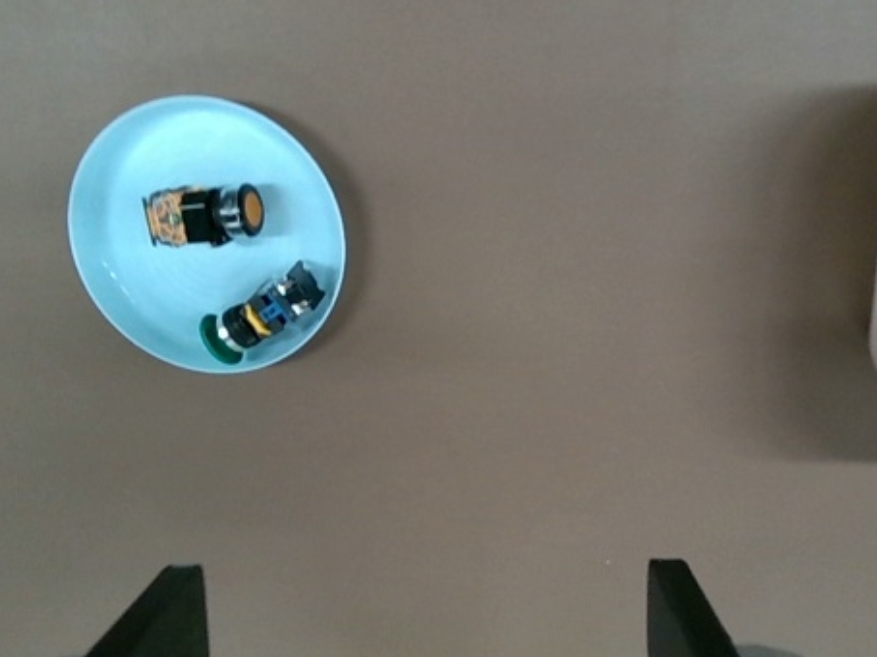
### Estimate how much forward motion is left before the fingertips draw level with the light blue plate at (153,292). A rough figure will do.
36 centimetres

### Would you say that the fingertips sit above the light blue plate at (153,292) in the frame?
no

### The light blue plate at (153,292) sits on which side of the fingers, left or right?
left

